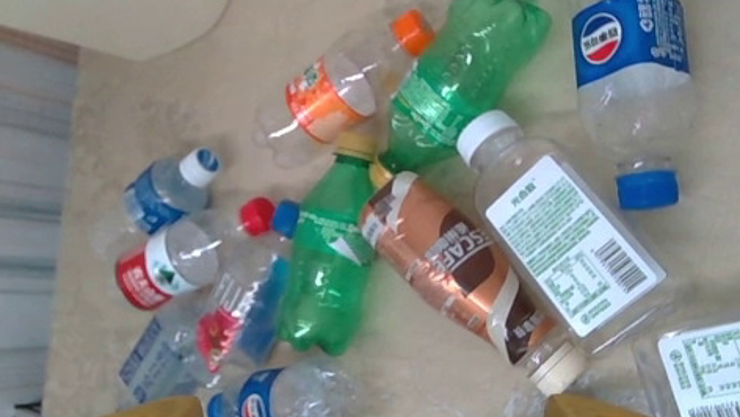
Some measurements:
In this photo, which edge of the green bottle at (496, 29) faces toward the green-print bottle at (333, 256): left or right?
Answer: Left
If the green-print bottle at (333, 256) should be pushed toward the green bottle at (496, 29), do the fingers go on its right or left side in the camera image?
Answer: Left
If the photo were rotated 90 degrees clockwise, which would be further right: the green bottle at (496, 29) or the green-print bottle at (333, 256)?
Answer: The green bottle
